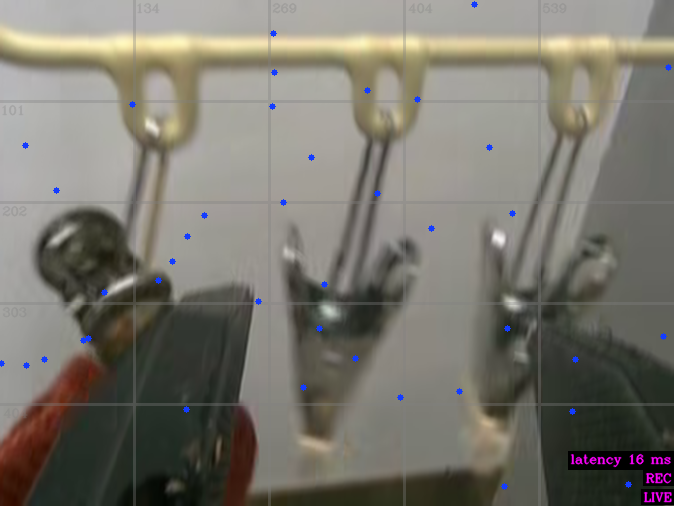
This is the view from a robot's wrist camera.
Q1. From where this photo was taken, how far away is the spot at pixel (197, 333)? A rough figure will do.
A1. 8 centimeters

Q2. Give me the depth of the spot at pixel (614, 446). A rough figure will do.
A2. 8 centimeters

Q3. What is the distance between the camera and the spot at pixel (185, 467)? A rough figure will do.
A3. 6 centimeters

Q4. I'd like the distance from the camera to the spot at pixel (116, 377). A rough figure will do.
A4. 7 centimeters

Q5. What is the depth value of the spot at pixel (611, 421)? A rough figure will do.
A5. 8 centimeters

